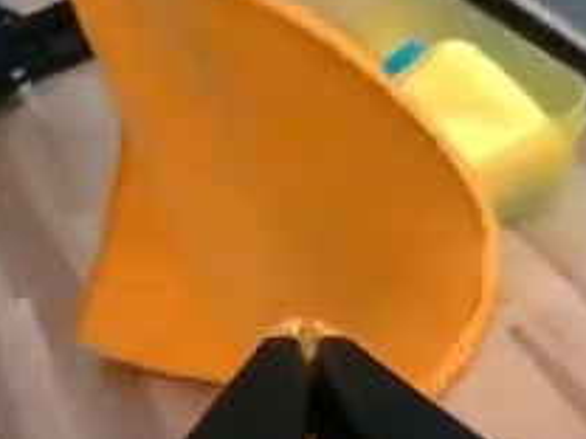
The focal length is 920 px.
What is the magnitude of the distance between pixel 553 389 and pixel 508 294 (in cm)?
6.4

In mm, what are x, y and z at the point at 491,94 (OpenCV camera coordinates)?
(111, -71, 526)

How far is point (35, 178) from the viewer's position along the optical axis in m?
0.64

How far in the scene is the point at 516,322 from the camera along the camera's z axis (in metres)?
0.48

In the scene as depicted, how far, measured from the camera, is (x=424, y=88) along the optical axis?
542 mm

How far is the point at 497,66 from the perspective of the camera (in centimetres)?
56.8

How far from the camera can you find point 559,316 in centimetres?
48.1

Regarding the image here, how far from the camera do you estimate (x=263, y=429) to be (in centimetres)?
7.9

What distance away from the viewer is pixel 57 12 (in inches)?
29.46

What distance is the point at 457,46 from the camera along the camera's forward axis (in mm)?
553

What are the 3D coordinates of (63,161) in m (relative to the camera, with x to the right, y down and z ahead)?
(-0.165, -0.041, 0.644)

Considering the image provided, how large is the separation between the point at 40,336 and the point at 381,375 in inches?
18.59

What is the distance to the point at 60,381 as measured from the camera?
0.51 m

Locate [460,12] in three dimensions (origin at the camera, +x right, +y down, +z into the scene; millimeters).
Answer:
(118, -148, 661)

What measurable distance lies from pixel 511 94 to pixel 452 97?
0.107 feet

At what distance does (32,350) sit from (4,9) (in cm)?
33.6
